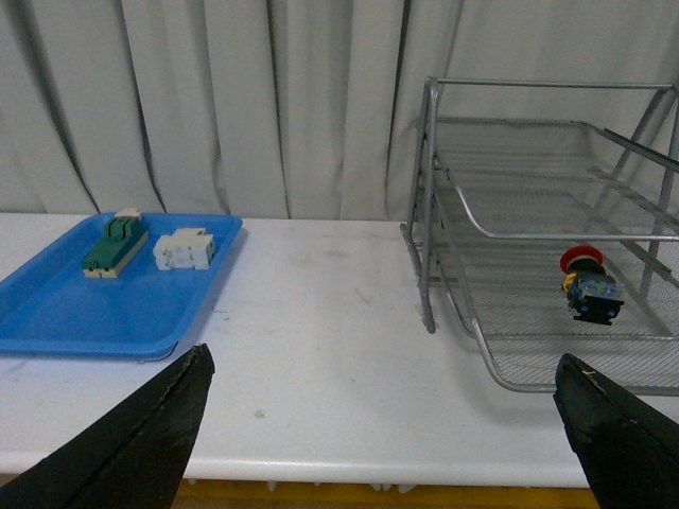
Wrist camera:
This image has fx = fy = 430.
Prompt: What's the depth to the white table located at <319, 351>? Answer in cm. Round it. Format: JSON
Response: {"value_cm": 47}

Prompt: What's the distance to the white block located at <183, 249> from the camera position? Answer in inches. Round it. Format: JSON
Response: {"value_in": 23}

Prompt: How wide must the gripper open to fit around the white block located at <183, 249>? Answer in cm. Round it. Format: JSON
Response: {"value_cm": 8}

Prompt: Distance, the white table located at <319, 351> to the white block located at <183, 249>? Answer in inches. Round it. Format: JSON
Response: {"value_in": 10}

